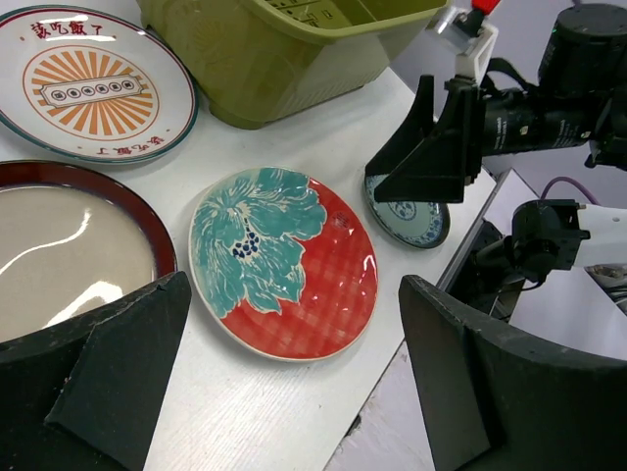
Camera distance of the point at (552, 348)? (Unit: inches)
~3.0 inches
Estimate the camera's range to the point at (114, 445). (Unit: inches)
~3.7 inches
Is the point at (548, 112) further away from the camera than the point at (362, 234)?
no
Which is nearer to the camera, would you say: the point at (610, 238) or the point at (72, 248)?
the point at (72, 248)
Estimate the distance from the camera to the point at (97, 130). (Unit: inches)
~14.9 inches
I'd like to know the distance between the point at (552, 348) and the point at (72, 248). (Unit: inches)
~14.0 inches
